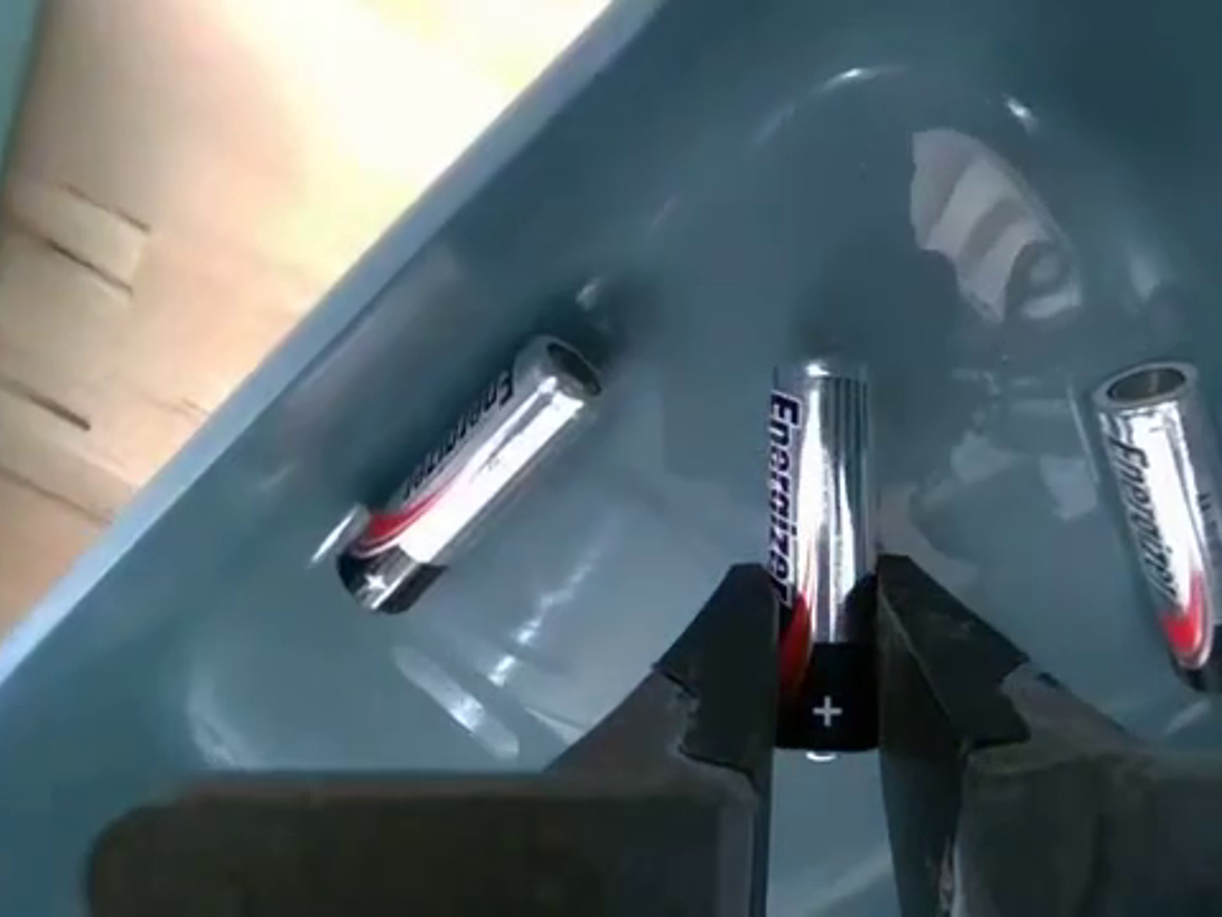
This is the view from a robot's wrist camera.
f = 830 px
the silver-and-black cylindrical battery at (821, 497) width (meters):
0.012
sensor-to-silver-and-black cylindrical battery at (821, 497) distance (meters):
0.097
